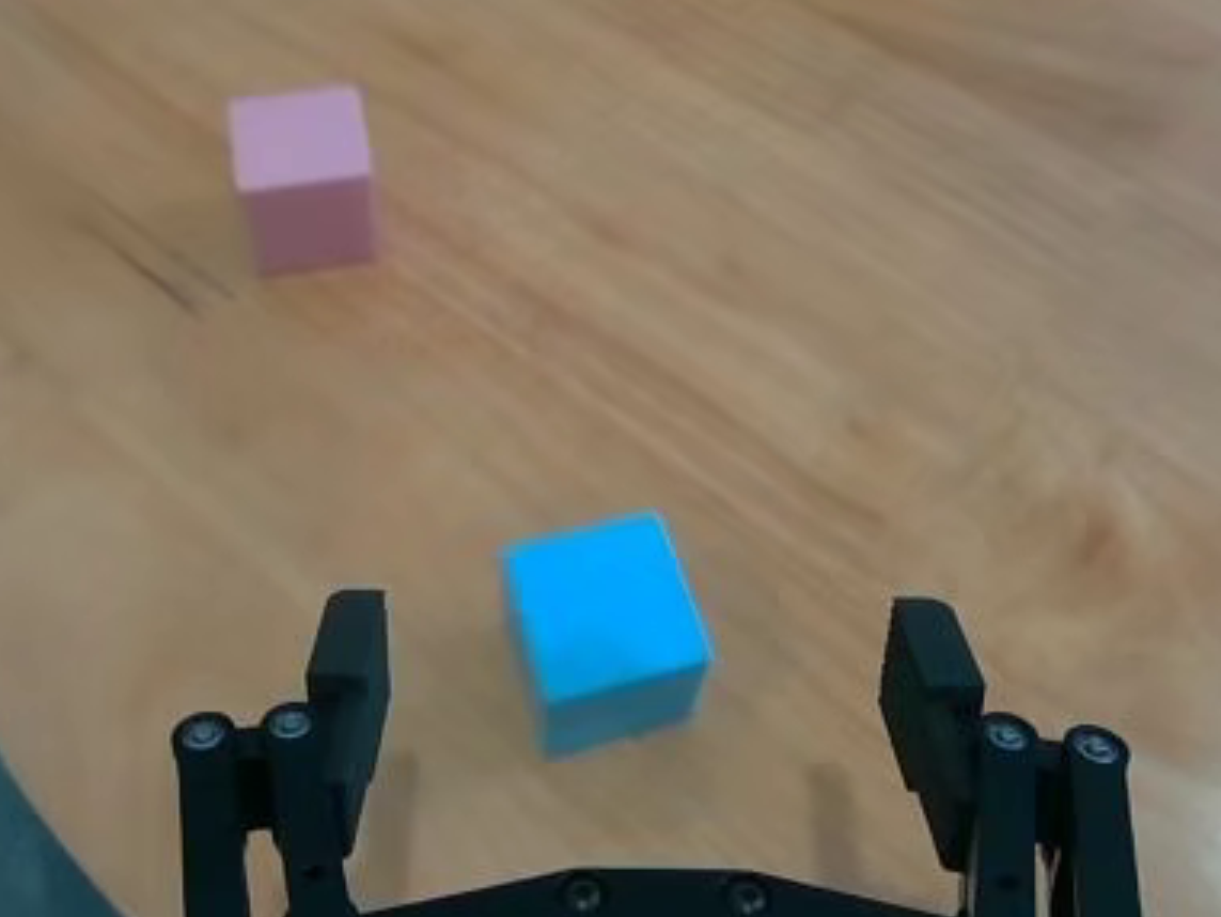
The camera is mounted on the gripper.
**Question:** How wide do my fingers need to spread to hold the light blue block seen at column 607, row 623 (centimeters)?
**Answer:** That'd be about 3.2 cm.

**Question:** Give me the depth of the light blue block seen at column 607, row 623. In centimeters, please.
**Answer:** I'd say 21.7 cm.

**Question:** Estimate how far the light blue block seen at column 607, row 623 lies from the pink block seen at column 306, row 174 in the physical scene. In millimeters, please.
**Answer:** Estimated: 124 mm.

